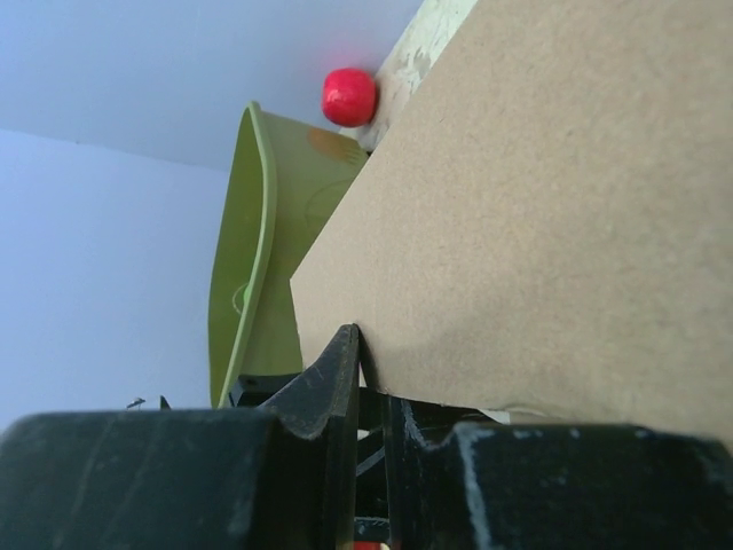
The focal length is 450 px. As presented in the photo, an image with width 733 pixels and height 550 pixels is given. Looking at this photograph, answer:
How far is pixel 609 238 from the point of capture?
6.5cm

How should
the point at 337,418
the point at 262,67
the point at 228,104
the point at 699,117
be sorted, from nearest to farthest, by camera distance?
1. the point at 699,117
2. the point at 337,418
3. the point at 262,67
4. the point at 228,104

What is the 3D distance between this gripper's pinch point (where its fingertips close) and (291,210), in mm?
293

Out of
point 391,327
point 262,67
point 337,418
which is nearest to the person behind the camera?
point 337,418

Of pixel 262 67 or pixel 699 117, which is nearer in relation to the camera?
pixel 699 117

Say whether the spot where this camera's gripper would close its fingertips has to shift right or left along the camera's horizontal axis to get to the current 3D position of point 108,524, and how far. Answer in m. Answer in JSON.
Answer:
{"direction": "left", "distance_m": 0.016}

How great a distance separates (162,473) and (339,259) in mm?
139

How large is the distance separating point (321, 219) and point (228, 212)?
0.959ft

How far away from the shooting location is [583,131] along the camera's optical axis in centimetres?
6.8

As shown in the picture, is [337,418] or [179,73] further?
[179,73]

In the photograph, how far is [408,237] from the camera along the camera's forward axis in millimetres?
119

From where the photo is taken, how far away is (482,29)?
90 millimetres

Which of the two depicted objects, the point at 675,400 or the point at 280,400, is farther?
the point at 280,400

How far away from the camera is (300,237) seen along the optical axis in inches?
16.84

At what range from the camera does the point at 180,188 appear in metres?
0.789

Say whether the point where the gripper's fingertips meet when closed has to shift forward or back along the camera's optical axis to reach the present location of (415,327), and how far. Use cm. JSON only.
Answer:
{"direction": "back", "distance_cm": 3.8}

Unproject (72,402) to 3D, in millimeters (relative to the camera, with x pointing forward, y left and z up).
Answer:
(626, 426, -170)

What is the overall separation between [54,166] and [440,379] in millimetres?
827

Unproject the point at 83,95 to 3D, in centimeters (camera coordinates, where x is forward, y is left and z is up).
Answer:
(63.2, 41.6, 26.5)

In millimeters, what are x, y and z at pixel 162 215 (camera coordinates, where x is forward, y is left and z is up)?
(760, 362, 112)

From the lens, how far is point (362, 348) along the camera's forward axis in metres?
0.142

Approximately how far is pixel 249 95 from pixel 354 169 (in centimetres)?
25.9

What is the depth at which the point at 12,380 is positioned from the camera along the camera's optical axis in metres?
0.603

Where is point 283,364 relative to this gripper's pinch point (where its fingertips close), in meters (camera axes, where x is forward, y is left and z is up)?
(0.374, 0.106, -0.078)

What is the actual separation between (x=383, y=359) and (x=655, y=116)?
88 millimetres

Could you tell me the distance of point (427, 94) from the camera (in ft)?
0.365

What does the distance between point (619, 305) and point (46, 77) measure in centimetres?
76.5
